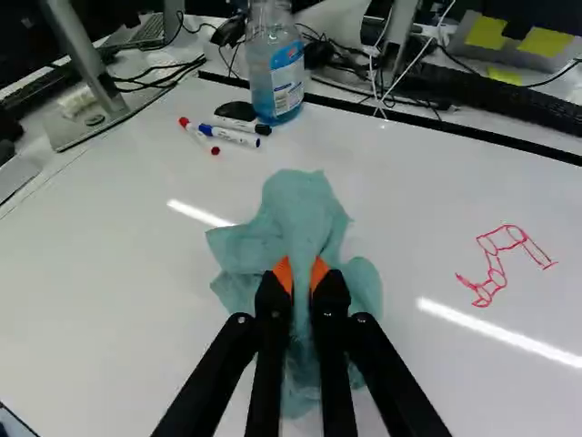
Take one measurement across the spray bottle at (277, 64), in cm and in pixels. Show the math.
Real size ≈ 9.8 cm
Endpoints: (248, 66), (304, 64)
Apparent size = sqrt((304 - 248)^2 + (66 - 64)^2) = 56 px
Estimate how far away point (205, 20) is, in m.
0.758
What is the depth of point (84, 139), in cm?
46.7
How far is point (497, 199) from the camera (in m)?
0.325
